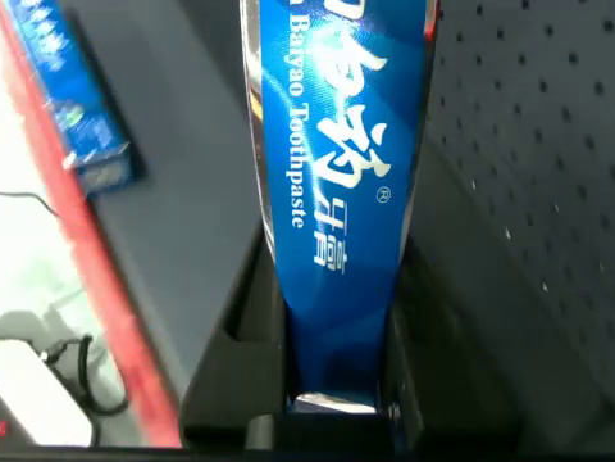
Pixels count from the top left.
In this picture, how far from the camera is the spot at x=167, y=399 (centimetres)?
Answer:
About 24.9 cm from the camera.
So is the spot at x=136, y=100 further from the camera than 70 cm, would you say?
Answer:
Nope.
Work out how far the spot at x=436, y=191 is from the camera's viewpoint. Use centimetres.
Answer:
Maybe 38.0 cm.
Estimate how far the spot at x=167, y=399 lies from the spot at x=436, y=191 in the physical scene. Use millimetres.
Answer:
Straight line: 271 mm.
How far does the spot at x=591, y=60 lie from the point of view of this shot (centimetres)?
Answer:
The depth is 28.5 cm.
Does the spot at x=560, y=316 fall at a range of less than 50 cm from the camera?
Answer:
Yep.
